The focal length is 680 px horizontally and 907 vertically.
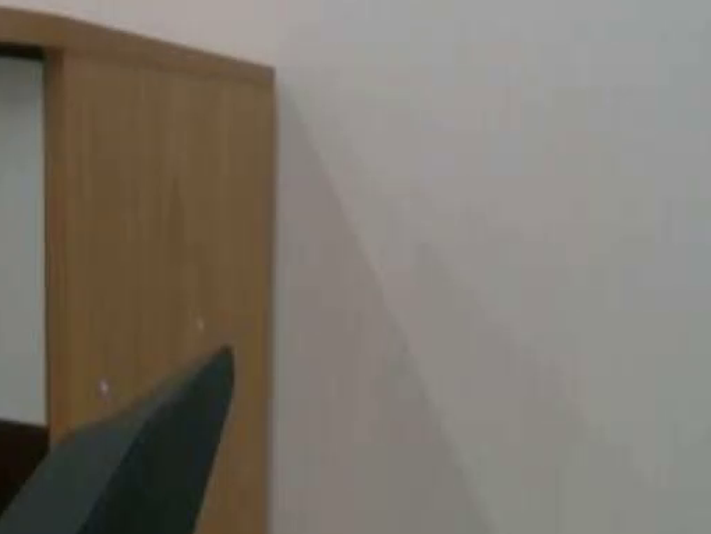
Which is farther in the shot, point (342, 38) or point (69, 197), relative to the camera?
point (342, 38)

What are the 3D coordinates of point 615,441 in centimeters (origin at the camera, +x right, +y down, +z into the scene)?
(26.0, 13.1, 64.9)

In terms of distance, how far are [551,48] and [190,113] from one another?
0.33 meters

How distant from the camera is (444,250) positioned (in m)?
0.67

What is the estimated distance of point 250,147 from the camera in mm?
623

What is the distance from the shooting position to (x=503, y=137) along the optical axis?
64.4cm

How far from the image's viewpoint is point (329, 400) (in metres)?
0.71

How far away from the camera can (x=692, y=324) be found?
0.62 metres

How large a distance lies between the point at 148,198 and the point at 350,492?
1.154ft

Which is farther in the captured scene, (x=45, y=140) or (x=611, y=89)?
(x=611, y=89)

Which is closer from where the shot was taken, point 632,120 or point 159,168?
point 159,168

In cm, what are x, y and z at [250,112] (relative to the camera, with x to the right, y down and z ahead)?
(-9.0, -10.2, 61.9)

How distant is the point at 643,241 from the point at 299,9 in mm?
374

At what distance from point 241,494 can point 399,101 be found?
1.039 feet

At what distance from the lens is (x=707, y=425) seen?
2.061ft

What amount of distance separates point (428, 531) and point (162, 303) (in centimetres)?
35.1

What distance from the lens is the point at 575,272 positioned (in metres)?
0.64

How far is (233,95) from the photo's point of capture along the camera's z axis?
0.58 meters

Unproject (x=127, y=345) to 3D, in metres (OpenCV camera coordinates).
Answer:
(-0.140, 0.037, 0.449)

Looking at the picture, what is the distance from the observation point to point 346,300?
69.2cm

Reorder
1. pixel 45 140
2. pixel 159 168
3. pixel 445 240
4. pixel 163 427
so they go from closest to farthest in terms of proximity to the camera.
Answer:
pixel 163 427, pixel 45 140, pixel 159 168, pixel 445 240

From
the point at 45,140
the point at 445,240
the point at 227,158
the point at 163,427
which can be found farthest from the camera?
the point at 445,240

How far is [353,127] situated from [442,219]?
110 millimetres
